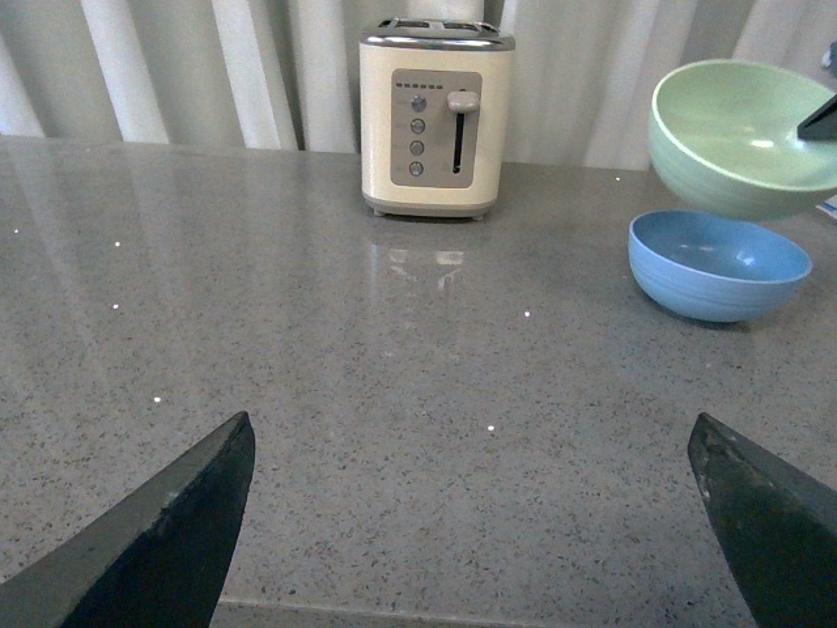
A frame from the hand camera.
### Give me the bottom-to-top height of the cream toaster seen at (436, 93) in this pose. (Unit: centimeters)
17.8cm

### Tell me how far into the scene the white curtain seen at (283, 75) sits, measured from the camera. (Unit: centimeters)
74.6cm

